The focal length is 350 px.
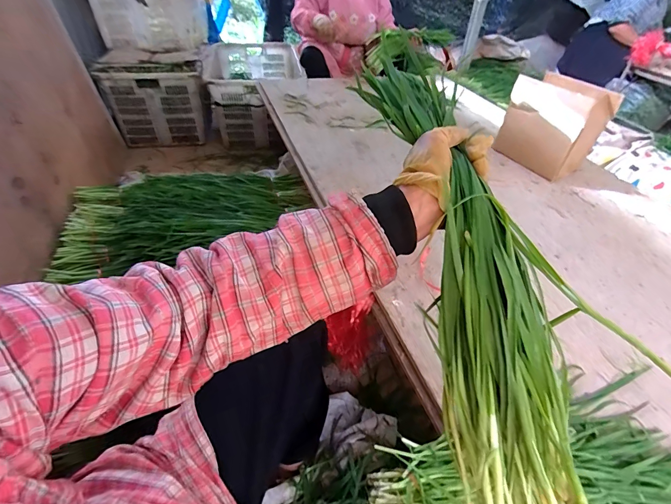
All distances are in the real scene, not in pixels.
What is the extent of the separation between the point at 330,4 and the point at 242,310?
5.767 feet

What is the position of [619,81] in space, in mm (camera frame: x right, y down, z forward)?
(1641, -988, 2016)

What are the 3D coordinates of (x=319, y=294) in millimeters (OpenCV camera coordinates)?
(-14, 38, 307)

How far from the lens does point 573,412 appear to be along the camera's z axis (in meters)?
0.484

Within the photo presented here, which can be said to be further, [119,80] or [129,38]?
[129,38]

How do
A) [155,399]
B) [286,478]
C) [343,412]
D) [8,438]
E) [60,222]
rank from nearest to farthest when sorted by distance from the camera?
[8,438], [155,399], [286,478], [343,412], [60,222]

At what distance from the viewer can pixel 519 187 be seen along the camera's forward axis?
0.942 meters

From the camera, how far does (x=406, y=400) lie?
836 millimetres

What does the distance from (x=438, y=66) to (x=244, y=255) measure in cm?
229.4

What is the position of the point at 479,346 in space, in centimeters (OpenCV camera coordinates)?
(11.4, 7.4, 27.6)

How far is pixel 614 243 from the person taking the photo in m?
0.791

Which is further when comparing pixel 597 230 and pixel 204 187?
pixel 204 187

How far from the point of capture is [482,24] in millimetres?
2367

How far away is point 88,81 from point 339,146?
1096mm

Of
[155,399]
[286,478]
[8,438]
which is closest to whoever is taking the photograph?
[8,438]

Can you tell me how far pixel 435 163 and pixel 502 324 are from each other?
5.85 inches

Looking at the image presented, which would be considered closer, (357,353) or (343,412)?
(357,353)

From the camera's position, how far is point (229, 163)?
171.4cm

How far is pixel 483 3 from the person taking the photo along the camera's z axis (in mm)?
2253

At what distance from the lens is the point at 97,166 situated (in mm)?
1323

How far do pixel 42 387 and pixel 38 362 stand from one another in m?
0.016

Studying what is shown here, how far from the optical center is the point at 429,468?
0.411 metres

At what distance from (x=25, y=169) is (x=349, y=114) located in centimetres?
94.0
